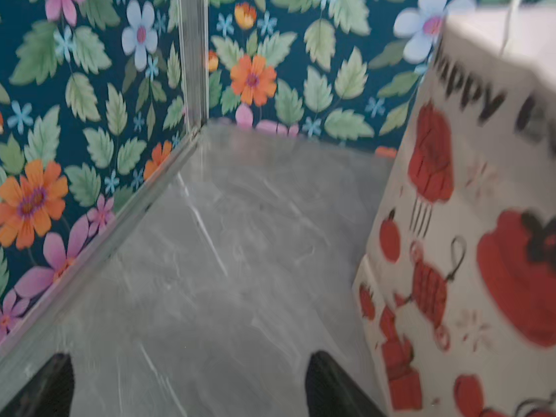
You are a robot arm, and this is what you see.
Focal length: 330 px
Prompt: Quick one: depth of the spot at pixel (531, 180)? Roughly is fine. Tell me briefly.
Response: Estimated at 7 inches.

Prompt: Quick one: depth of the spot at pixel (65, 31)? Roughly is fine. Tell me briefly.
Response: Estimated at 12 inches.

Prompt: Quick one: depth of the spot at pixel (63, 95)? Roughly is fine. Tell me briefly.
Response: Estimated at 13 inches.

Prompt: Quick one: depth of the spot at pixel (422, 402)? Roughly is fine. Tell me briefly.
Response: Estimated at 11 inches.

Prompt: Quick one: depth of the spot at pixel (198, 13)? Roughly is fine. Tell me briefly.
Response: Estimated at 21 inches.

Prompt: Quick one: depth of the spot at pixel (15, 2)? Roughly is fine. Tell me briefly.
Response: Estimated at 10 inches.

